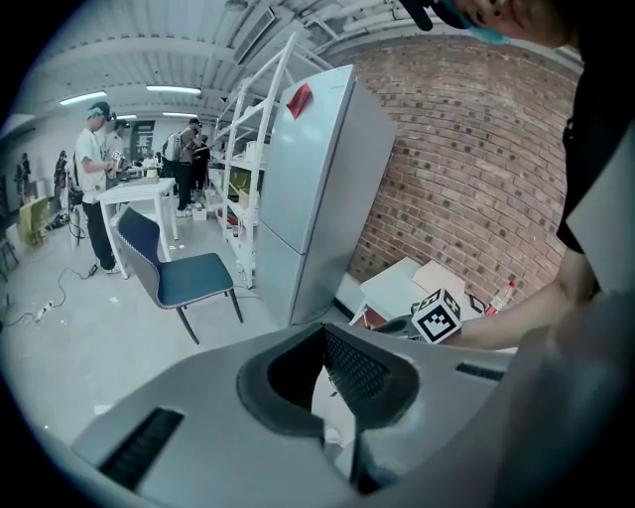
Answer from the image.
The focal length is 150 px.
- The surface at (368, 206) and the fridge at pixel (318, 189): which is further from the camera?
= surface at (368, 206)
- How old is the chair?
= I can't tell the chair's age from the photo.
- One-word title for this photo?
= Workshop
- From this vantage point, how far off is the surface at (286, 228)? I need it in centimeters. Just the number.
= 76.2
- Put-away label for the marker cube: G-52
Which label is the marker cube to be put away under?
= The marker cube is to be put away under G-52.
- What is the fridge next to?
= The fridge stands next to a white shelving rack and a brick wall.
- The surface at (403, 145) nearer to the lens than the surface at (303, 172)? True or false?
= False
